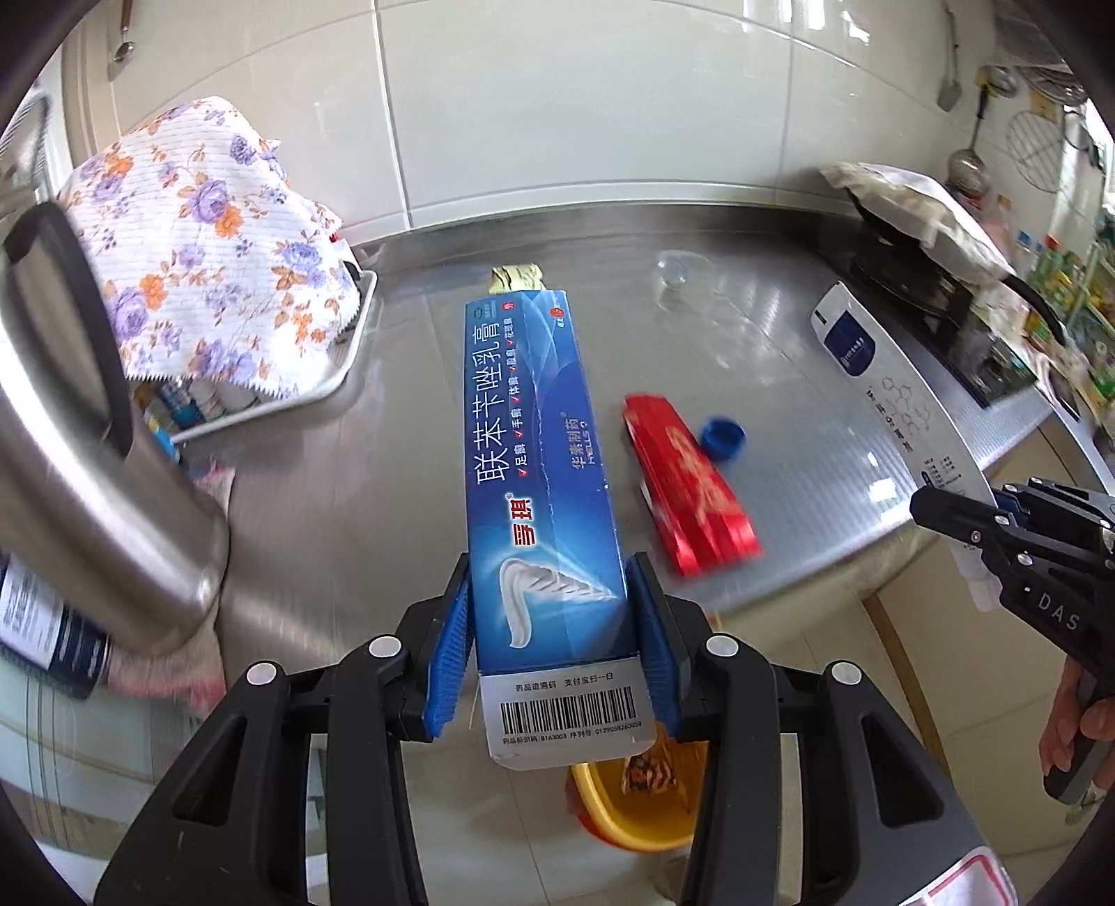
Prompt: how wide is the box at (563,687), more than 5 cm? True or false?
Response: False.

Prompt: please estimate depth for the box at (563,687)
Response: 8.8 cm.

